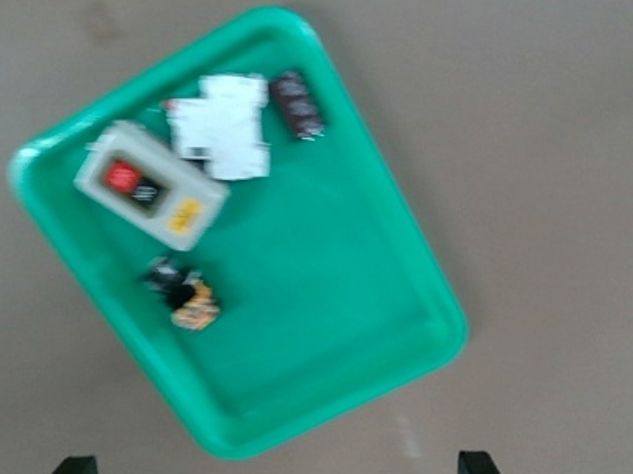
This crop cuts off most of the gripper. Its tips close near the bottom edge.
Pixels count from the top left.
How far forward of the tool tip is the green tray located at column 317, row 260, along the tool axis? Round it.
0.36 m
